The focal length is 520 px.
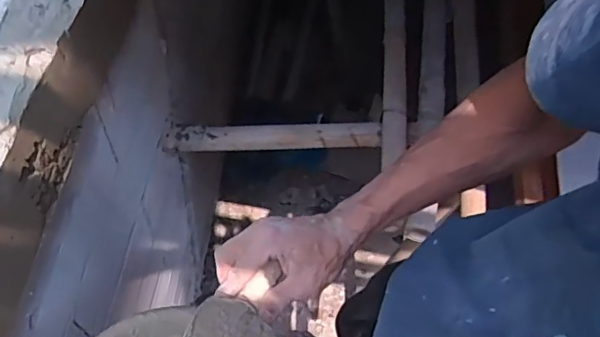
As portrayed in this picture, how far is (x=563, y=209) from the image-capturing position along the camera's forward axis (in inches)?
12.75

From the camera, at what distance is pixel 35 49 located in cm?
58.6

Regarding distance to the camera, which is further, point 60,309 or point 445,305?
point 60,309

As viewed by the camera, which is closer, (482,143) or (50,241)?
(482,143)

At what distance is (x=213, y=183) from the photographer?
281.0cm

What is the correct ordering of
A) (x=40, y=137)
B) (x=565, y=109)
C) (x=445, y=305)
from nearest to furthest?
(x=565, y=109) < (x=445, y=305) < (x=40, y=137)

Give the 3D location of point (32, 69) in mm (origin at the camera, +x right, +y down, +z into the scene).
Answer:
(-313, -116, 575)

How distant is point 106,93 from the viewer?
77.7cm

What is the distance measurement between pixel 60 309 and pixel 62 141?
0.860ft

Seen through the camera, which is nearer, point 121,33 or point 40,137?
point 40,137

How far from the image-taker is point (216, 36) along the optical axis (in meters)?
2.456

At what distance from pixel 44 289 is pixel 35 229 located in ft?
0.336

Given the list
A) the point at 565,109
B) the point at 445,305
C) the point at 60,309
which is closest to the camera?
the point at 565,109

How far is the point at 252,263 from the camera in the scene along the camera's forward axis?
1.554 ft

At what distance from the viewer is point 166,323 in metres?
0.569

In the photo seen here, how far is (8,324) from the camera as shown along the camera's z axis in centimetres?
55.3

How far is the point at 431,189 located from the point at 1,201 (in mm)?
435

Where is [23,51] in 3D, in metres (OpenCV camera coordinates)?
(-0.328, -0.139, 0.582)

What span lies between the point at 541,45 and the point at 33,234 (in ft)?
1.820

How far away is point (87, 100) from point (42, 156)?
0.467ft

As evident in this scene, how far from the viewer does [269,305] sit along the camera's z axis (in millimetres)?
480

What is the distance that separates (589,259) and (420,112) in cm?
107.1

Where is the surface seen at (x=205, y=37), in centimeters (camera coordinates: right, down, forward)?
(-45.3, -61.2, 243.3)
